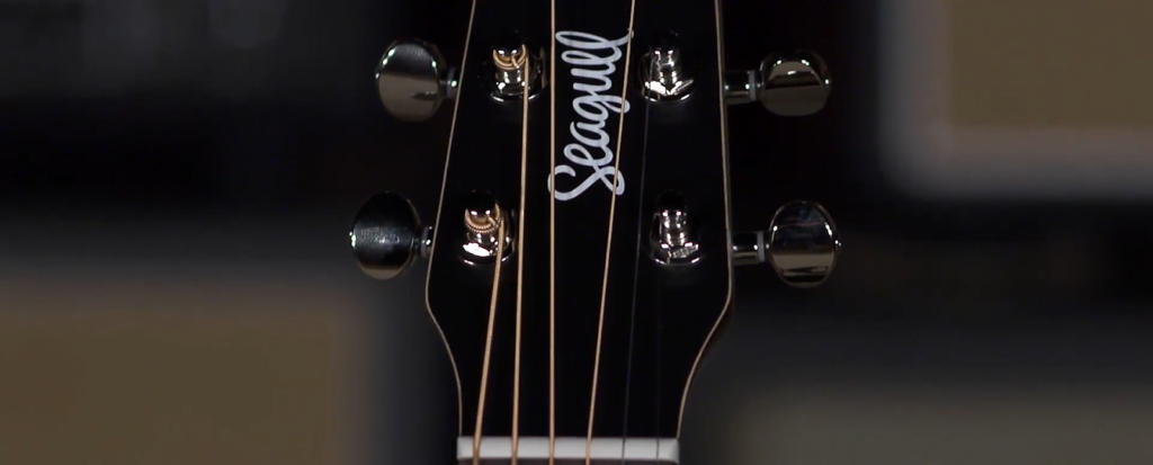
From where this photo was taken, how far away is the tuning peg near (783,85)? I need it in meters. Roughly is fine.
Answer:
~0.33 meters
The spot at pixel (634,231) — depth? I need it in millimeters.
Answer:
~324 millimeters
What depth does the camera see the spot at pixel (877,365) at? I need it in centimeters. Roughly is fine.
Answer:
~43 centimeters
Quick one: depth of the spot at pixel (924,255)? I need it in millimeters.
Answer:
~430 millimeters
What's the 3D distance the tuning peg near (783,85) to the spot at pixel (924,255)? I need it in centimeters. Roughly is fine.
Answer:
~12 centimeters
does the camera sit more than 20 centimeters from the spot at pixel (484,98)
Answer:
yes
